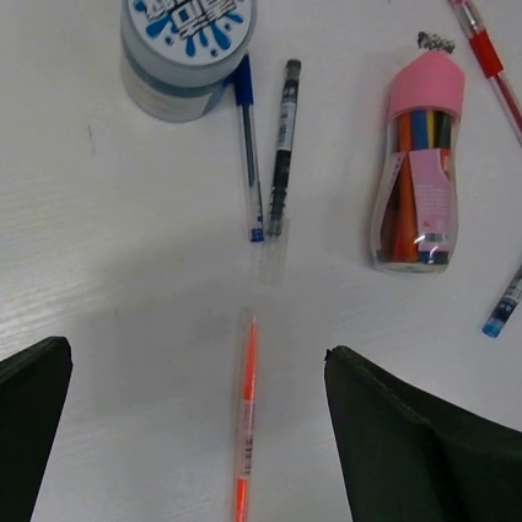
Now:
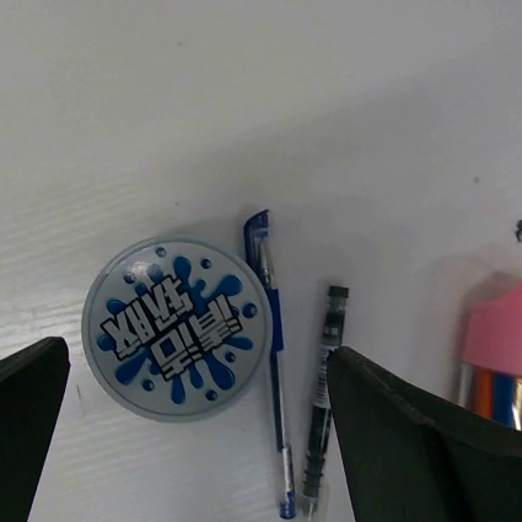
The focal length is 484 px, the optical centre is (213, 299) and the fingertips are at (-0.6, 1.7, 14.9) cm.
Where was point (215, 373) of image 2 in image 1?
[217, 37]
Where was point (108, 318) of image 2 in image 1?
out of view
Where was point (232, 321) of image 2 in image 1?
[229, 1]
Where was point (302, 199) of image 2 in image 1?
out of view
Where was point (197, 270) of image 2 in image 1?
out of view
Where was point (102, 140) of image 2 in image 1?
out of view
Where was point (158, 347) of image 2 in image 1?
[177, 14]
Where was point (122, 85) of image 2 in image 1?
out of view
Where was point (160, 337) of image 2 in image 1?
[178, 7]
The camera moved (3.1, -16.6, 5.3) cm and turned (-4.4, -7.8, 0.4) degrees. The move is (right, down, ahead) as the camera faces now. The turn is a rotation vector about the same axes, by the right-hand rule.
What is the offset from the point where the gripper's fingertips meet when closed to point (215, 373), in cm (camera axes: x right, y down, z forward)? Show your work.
In image 1: (217, 37)
Lens distortion: small
Corrected for the turn = (217, 37) rotated by (4.4, 7.8, -0.4) degrees = (283, -17)
Disparity in y = -17 - 373 = -390 px
Pixels from centre = -17 - 299 = -316 px
Depth = (focal length * move down - pixels from centre * move ahead) / disparity = (484 * (-16.6) - (-316) * 5.3) / (-390) = (-8034.4 - (-1674.8)) / (-390) = -6359.6 / (-390) = 16.3 cm
Right of the camera = (x - centre x) * depth / focal length = (215 - 213) * 16.3 / 484 = 0.1 cm
Down from the camera = (y - centre y) * depth / focal length = (373 - 299) * 16.3 / 484 = 2.5 cm
From the fingertips = (right, down, depth) - fingertips = (0.1, 2.5, 16.3) - (-0.6, 1.7, 14.9) = (0.7, 0.8, 1.4) cm
Between the fingers? maybe
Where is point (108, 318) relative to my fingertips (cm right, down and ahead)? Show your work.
In image 1: out of view, so can't triangulate
Depth by eye: about 15.9 cm
Right of the camera = (x - centre x) * depth / focal length = (108 - 213) * 15.9 / 484 = -3.4 cm
Down from the camera = (y - centre y) * depth / focal length = (318 - 299) * 15.9 / 484 = 0.6 cm
From the fingertips = (right, down, depth) - fingertips = (-3.4, 0.6, 15.9) - (-0.6, 1.7, 14.9) = (-2.8, -1.1, 1.0) cm
Between the fingers? maybe
